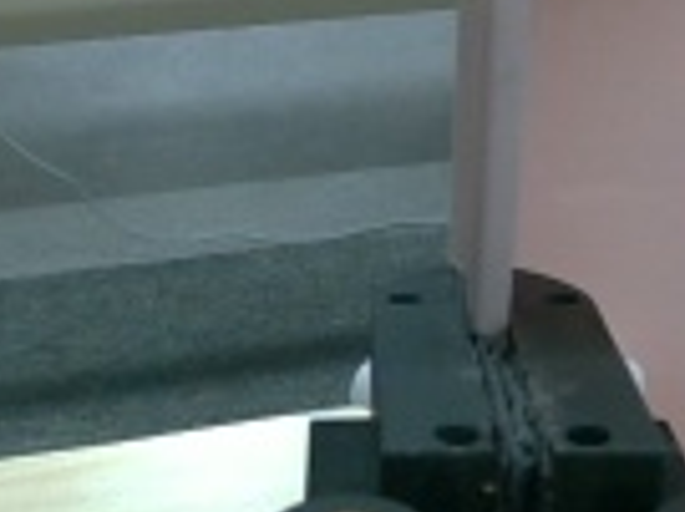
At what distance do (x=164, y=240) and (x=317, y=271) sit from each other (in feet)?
0.813

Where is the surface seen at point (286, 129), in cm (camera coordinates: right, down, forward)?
(-9.6, -22.2, 195.2)

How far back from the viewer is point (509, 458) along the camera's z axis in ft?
0.268

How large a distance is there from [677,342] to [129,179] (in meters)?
1.714

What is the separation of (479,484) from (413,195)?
66.36 inches

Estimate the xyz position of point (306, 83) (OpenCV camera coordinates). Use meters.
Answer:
(-0.065, -0.325, 2.103)

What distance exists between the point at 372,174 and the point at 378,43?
521 mm

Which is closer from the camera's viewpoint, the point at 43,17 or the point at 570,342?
the point at 570,342

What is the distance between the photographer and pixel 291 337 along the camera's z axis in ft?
4.824

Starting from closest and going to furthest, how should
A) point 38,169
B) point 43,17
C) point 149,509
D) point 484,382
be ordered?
point 484,382 → point 149,509 → point 43,17 → point 38,169

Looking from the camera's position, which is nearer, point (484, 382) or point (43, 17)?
point (484, 382)

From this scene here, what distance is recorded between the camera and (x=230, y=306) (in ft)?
5.023

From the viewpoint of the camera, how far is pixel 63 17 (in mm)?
1474

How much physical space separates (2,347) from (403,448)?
147.7cm

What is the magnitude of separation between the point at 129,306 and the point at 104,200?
300 millimetres

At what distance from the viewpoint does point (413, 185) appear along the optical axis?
1.787m

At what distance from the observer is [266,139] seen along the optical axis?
1.920 meters

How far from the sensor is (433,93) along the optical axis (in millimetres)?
2047

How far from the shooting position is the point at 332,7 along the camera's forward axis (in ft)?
4.975

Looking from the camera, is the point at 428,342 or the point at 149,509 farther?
the point at 149,509

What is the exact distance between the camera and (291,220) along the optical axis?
1704 mm

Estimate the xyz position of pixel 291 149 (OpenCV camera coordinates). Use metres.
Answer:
(-0.085, -0.181, 1.895)

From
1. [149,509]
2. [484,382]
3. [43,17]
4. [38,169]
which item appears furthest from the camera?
[38,169]
